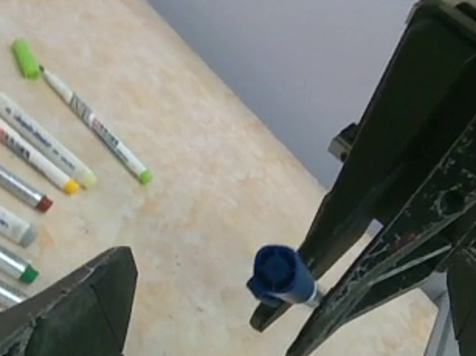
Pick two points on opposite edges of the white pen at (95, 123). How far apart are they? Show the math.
Actual size ≈ 13.3 cm
Endpoints: (41, 66), (148, 180)
Size in pixels = √((148 − 41)² + (180 − 66)²) = 156 px
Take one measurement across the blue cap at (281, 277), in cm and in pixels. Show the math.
Actual size ≈ 1.4 cm
Endpoints: (281, 246), (281, 301)
Size in pixels = 301 − 246 = 55 px
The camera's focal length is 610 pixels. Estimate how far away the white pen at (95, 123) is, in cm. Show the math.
Distance = focal length × actual size / size in pixels = 610 × 13.3 / 156 = 52.0 cm
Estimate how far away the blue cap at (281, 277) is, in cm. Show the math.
Distance = focal length × actual size / size in pixels = 610 × 1.4 / 55 = 15.5 cm
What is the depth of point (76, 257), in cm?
38.7
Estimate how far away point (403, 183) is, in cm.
22.2
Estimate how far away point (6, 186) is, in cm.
38.4
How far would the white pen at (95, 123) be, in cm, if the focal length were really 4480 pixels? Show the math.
Distance = focal length × actual size / size in pixels = 4480 × 13.3 / 156 = 381.9 cm
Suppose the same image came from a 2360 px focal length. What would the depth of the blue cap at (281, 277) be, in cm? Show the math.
Distance = focal length × actual size / size in pixels = 2360 × 1.4 / 55 = 60.1 cm
